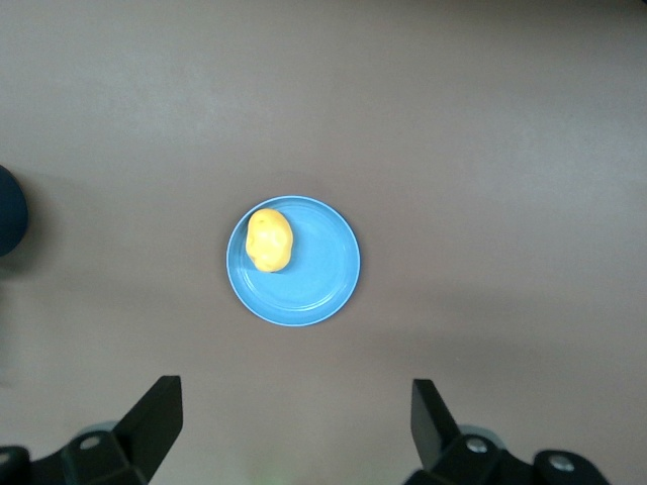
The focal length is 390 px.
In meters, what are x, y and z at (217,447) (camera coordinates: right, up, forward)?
(-0.185, -0.348, 0.665)

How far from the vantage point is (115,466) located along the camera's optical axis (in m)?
0.097

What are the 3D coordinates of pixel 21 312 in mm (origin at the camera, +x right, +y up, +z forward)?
(-492, -111, 626)

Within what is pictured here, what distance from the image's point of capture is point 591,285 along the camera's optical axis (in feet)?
2.008

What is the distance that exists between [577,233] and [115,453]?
0.669m

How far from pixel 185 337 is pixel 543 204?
598mm

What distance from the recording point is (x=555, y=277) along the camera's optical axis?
0.610 metres

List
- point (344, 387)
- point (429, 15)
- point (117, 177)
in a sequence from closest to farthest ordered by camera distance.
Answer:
1. point (429, 15)
2. point (117, 177)
3. point (344, 387)

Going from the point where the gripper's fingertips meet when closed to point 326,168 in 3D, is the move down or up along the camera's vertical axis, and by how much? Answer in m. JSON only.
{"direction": "up", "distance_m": 0.173}

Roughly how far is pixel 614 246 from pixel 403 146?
1.195 ft

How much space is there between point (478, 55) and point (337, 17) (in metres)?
0.209

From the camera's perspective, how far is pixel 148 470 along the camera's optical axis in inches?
4.75

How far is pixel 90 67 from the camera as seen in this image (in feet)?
1.842

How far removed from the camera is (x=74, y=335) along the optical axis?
24.90 inches

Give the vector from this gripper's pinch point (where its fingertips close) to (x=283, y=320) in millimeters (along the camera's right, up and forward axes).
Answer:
(-55, -59, 444)

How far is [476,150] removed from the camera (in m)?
0.578

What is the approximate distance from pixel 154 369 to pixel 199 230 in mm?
247

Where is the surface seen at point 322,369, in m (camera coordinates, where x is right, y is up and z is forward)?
(-0.005, -0.205, 0.638)

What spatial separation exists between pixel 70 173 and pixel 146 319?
0.253m

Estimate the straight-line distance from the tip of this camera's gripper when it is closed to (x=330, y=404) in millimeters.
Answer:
528

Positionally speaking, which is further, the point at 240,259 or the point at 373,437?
the point at 373,437

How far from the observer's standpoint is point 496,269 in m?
0.609

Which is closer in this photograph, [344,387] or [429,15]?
[429,15]

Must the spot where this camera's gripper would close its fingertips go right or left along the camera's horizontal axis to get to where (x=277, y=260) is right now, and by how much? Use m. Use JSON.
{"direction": "left", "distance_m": 0.058}

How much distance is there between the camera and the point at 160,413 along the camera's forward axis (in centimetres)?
12.9

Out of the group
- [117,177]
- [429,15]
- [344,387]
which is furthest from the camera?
[344,387]

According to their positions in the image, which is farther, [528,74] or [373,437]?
[373,437]
